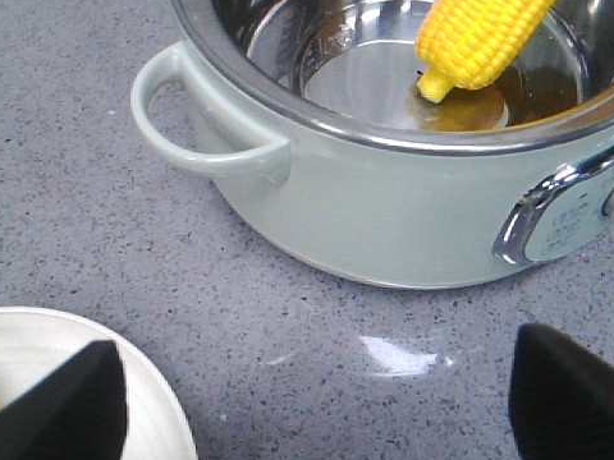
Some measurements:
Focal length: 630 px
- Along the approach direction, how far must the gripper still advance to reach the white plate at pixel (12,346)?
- Estimated 16.4 centimetres.
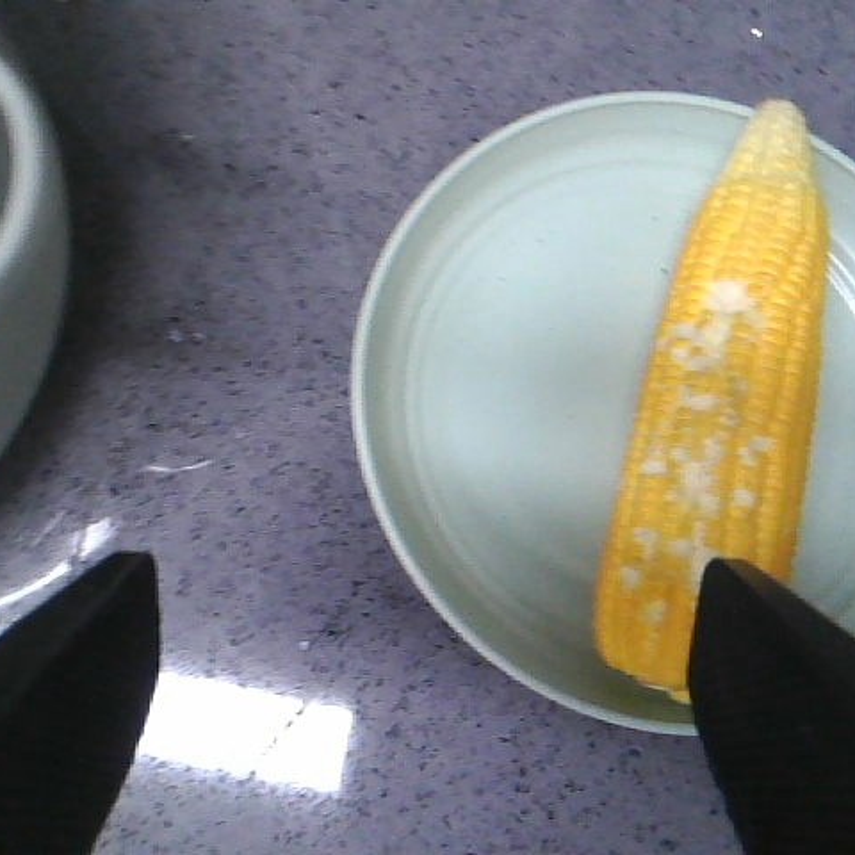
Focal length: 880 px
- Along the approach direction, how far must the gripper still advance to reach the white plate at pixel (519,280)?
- Estimated 19.1 centimetres.
